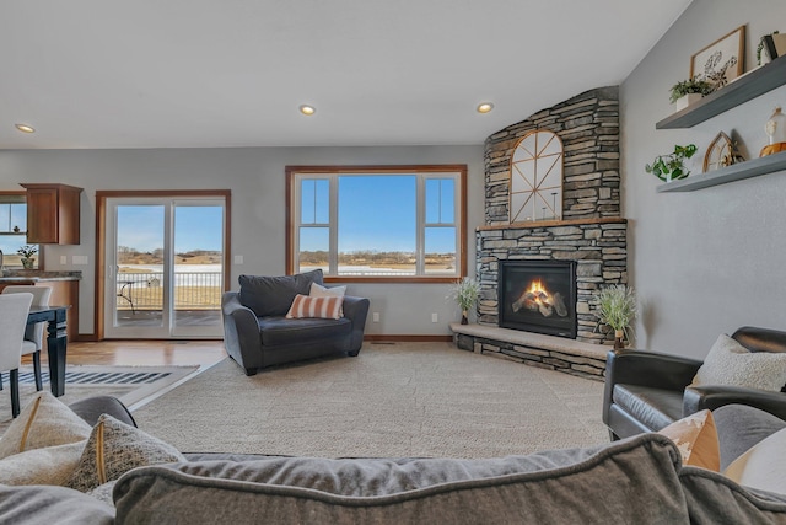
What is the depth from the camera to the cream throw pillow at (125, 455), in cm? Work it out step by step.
Edges: (97, 421), (184, 460)
True span across the view ≈ 15.5 cm
Span in the image = √((184 − 97)² + (460 − 421)²) = 95 px
Focal length ≈ 350 px
Distance from the camera = focal length × true span ÷ span in the image = 350 × 15.5 ÷ 95 = 57.1 cm
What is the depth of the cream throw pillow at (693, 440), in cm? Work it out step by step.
Edges: (708, 409), (708, 470)
True span across the view ≈ 11.5 cm
Span in the image = 470 − 409 = 61 px
Distance from the camera = focal length × true span ÷ span in the image = 350 × 11.5 ÷ 61 = 66.0 cm
